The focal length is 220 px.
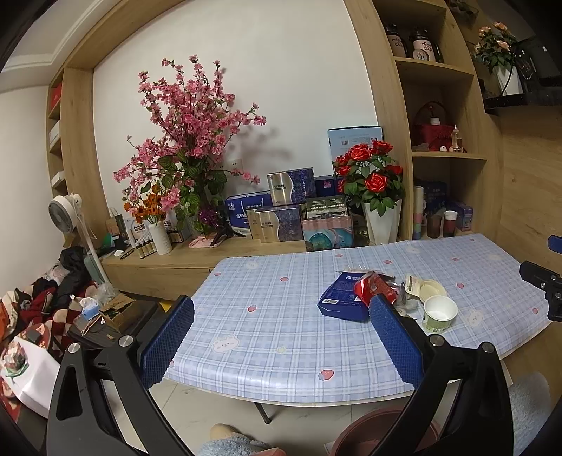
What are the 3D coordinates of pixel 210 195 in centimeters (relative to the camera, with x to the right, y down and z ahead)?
(-41.9, -22.8, 125.8)

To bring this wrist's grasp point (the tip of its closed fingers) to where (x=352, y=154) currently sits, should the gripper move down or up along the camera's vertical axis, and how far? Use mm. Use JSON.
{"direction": "up", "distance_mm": 317}

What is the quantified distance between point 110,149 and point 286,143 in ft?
4.852

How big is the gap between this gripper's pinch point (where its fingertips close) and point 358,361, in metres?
0.347

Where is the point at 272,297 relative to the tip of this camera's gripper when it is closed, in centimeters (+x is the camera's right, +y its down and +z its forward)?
(-2.1, 15.2, 47.6)

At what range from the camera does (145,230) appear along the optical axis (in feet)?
4.436

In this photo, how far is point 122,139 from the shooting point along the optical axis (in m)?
1.230

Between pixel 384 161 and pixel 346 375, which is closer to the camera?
pixel 346 375

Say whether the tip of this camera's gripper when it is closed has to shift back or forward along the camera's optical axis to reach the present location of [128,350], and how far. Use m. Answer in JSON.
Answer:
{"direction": "back", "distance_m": 0.071}

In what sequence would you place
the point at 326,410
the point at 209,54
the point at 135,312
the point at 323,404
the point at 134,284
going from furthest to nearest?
the point at 134,284, the point at 209,54, the point at 135,312, the point at 326,410, the point at 323,404

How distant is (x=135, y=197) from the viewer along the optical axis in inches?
31.69

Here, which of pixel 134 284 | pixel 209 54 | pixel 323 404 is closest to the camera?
pixel 323 404

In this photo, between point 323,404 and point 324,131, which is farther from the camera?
point 324,131

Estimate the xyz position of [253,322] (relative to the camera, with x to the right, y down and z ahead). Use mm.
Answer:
(-67, 228, 515)

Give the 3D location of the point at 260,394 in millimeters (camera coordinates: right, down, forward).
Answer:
(-36, 312, 331)

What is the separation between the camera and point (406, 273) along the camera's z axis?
579 millimetres

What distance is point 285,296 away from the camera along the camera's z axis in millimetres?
600

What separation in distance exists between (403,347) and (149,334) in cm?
10.9

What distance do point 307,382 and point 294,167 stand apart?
3.295ft

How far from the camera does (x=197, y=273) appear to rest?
39.00 inches

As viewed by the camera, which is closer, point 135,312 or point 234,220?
point 135,312

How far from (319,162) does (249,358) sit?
0.965 m

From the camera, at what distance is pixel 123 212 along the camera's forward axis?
1470 mm

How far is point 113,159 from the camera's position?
131.1cm

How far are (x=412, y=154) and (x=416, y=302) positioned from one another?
515mm

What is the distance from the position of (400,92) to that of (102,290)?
177.8cm

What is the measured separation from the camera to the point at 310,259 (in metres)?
0.780
